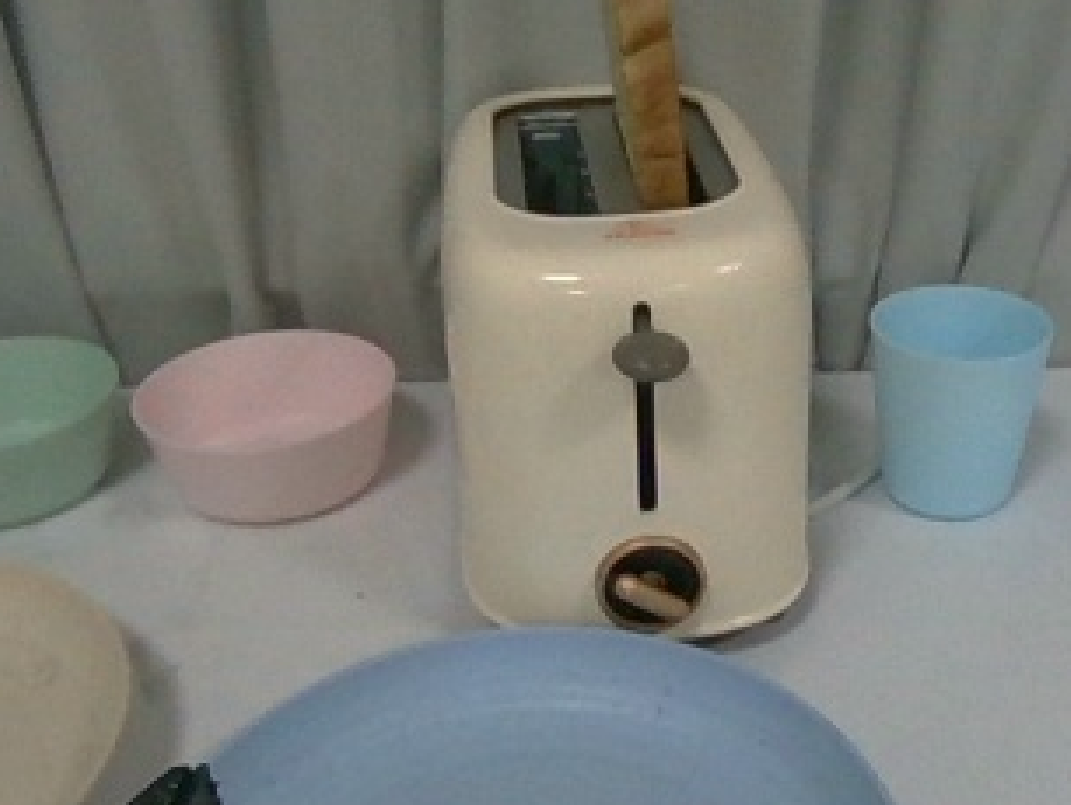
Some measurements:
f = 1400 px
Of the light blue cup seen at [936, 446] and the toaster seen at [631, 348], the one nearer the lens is the toaster.
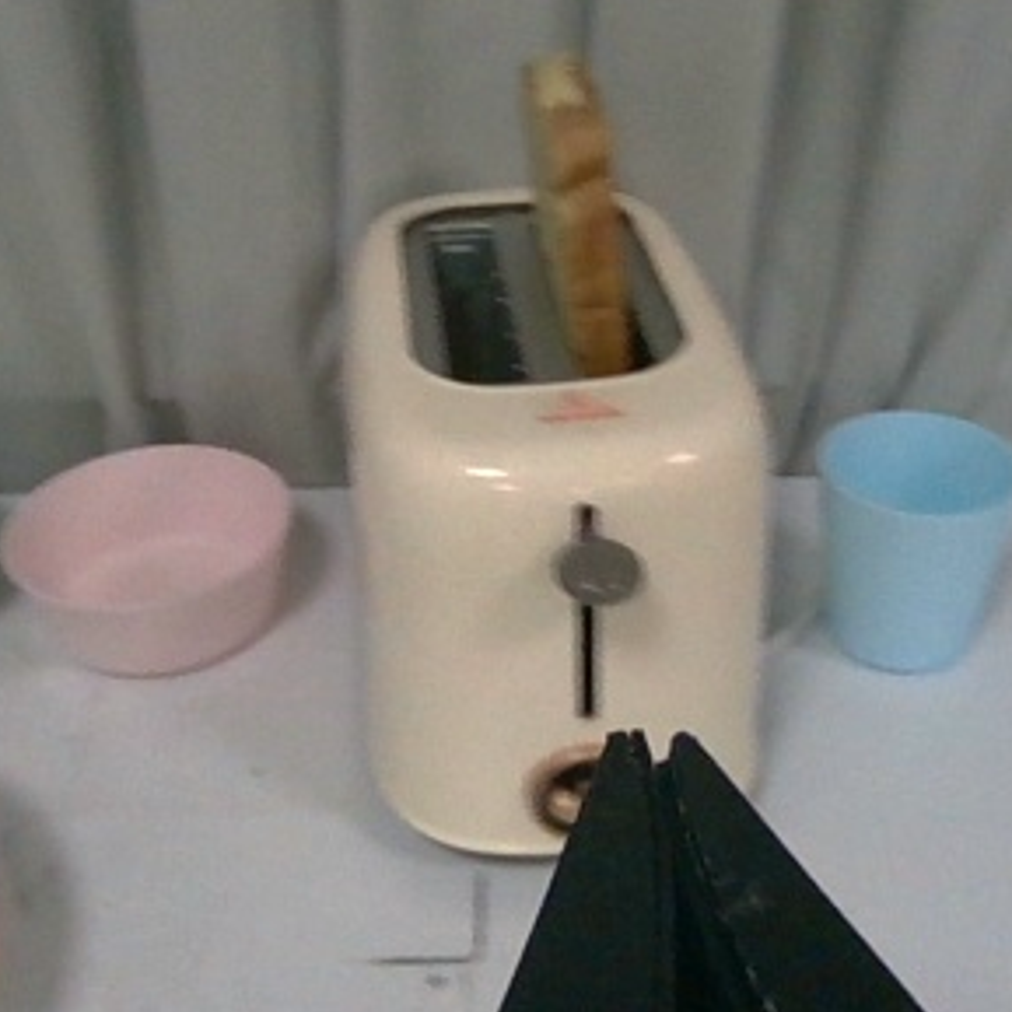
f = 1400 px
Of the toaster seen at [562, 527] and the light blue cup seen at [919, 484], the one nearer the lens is the toaster.
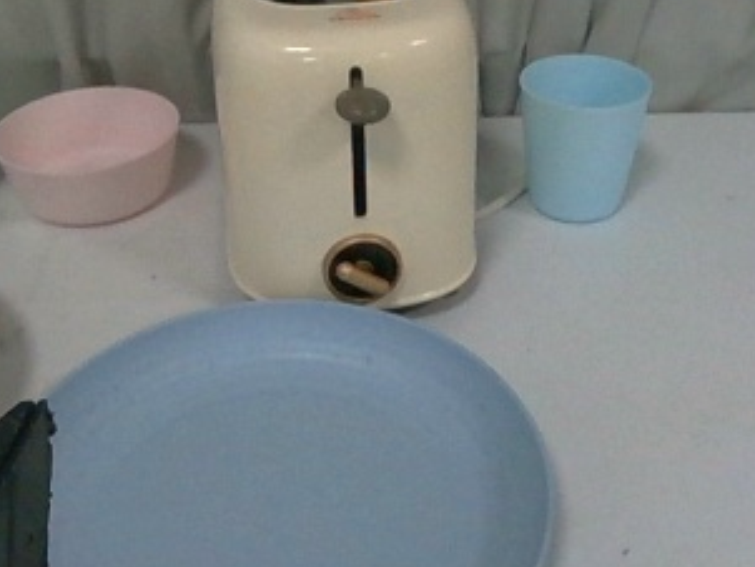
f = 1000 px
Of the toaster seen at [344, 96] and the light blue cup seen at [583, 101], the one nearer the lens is the toaster.
